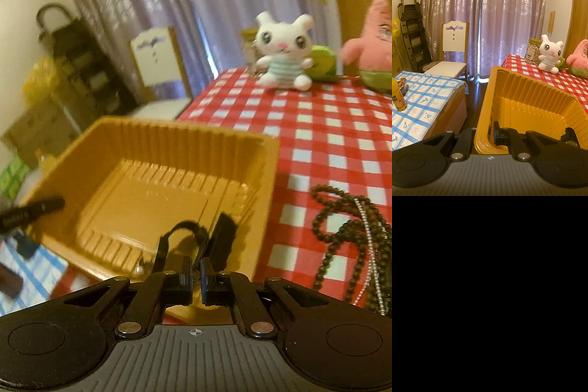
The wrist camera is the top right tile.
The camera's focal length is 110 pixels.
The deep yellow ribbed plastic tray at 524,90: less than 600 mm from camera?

yep

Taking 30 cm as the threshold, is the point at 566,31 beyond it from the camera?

yep

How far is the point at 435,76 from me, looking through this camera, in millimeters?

952 mm

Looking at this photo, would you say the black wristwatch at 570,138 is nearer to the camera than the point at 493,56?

yep

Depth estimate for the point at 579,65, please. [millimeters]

491 mm

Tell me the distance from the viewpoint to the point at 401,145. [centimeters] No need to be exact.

42 cm

